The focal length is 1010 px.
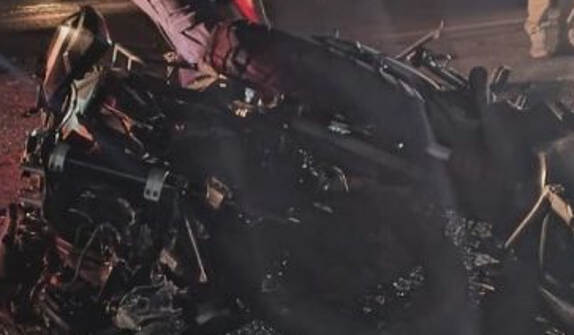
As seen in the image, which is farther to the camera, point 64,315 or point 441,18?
point 441,18

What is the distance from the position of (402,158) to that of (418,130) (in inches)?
5.7

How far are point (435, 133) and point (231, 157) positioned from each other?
824mm

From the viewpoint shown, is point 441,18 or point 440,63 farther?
point 441,18

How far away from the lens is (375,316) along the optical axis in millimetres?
3902

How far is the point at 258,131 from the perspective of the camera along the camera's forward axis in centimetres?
411

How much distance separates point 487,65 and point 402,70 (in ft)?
14.4

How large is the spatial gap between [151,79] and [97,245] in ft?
2.54

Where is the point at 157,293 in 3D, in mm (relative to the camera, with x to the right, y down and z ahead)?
(-465, 457, 3790)

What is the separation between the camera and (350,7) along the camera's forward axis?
1364 centimetres

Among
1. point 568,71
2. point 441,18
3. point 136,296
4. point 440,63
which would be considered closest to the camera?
point 136,296

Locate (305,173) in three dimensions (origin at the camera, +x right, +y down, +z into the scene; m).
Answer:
(0.08, 0.02, 4.14)

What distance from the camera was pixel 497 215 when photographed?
401 centimetres

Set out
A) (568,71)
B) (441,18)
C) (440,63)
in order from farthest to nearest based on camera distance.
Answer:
(441,18) → (568,71) → (440,63)

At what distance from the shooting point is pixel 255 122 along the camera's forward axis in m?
4.13

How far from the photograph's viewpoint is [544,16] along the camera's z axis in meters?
8.93

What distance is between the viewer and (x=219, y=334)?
384 cm

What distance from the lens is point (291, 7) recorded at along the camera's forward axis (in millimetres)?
13870

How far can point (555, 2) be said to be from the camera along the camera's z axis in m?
8.95

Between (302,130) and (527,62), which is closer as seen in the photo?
(302,130)

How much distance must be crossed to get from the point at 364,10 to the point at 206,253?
981 centimetres

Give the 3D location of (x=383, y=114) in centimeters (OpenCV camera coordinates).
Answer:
(40, -22, 415)

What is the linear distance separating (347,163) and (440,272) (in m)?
0.58
